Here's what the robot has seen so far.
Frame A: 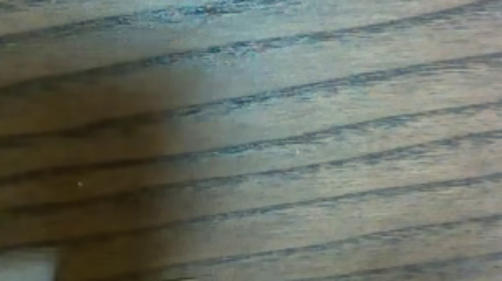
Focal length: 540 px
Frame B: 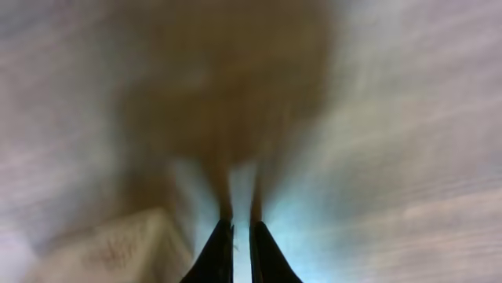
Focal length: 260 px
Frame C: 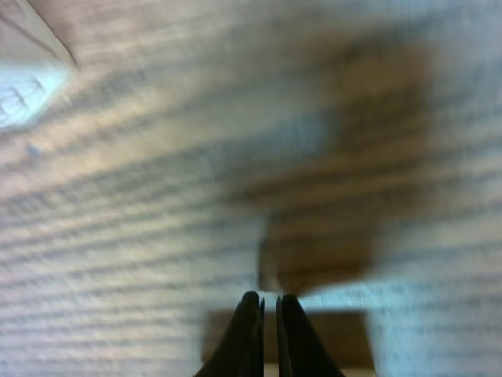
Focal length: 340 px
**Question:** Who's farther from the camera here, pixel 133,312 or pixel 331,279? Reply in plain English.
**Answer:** Out of pixel 133,312 and pixel 331,279, the one further from the camera is pixel 133,312.

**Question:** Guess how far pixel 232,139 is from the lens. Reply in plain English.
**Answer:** The camera depth at pixel 232,139 is 9 cm.

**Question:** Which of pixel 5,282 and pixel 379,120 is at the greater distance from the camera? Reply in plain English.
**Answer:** Comparing pixel 5,282 with pixel 379,120, the object at greater depth is pixel 5,282.

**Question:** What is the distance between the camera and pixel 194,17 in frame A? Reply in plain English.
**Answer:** Looking through the camera, pixel 194,17 in frame A is about 10 cm away.

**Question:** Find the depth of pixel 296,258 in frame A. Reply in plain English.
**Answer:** Looking through the camera, pixel 296,258 in frame A is about 11 cm away.

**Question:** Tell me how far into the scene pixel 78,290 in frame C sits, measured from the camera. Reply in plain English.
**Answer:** Seen from the camera, pixel 78,290 in frame C lies at a depth of 13 cm.

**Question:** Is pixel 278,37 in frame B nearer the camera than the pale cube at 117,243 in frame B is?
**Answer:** yes

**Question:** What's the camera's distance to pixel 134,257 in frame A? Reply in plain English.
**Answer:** Along the camera's viewing axis, pixel 134,257 in frame A is 11 cm out.

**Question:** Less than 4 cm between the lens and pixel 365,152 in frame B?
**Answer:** no

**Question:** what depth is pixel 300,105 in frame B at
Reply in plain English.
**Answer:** The depth of pixel 300,105 in frame B is 8 cm.

